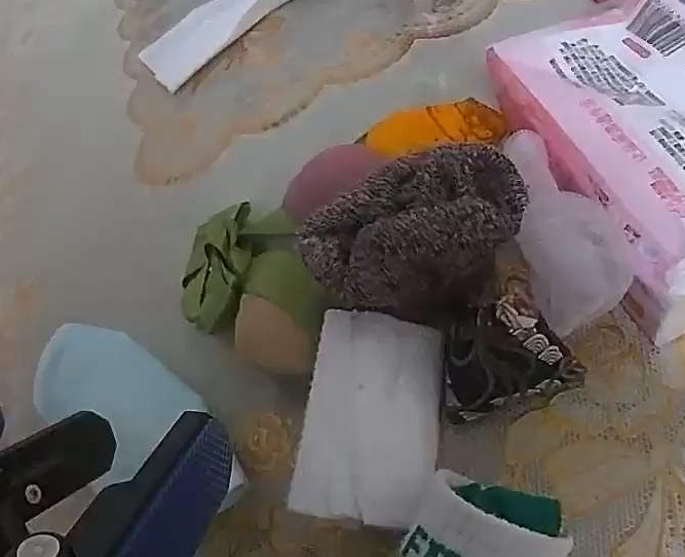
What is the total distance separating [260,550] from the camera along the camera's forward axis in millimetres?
232

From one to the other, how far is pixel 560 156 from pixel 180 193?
0.21 meters

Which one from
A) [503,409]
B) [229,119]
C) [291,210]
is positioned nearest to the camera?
[503,409]

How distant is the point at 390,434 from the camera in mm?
213

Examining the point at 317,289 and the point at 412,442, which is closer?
the point at 412,442

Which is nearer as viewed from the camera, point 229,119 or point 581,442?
point 581,442

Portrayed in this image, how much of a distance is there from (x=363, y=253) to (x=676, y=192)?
104mm

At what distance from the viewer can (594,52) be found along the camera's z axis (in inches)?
9.49

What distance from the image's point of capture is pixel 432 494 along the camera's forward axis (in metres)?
0.18

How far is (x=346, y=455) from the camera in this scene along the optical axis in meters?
0.21

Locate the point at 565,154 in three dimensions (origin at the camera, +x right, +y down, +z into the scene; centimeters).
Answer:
(8.2, -4.6, 22.0)

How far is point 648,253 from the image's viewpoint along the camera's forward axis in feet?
0.61

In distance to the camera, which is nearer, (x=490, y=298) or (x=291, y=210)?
(x=490, y=298)

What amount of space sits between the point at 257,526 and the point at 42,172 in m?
0.30

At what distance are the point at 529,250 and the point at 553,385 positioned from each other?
0.174 ft

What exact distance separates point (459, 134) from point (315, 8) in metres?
0.19

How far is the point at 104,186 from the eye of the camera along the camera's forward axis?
0.38 meters

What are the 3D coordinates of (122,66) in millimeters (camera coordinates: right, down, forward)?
(-173, -156, 444)

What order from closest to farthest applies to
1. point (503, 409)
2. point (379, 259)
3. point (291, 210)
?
point (379, 259) < point (503, 409) < point (291, 210)

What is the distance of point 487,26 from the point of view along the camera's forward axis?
33.7cm

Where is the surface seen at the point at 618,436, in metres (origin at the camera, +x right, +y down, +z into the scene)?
(0.097, 0.058, 0.207)

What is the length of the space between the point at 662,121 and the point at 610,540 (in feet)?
0.49

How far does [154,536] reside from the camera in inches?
3.51
